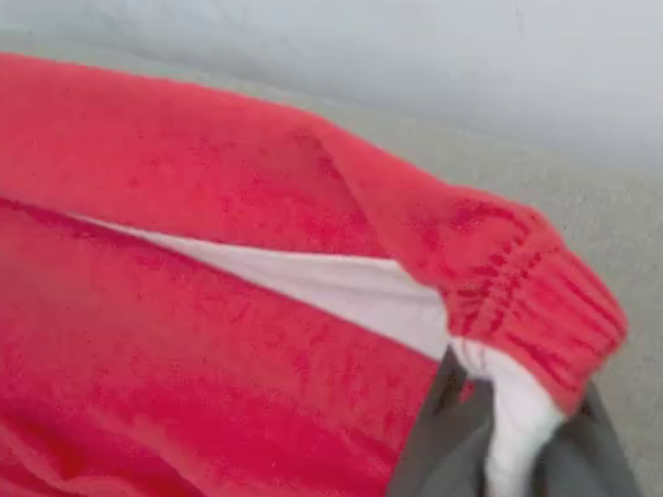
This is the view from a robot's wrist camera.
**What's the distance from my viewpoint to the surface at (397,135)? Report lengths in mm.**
364mm

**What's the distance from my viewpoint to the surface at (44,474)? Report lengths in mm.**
237mm

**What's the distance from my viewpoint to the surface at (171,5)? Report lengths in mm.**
550mm

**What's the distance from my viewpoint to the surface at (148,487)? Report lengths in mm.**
225mm

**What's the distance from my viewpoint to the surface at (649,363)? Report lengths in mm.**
246mm

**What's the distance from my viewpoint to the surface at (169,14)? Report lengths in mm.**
564mm

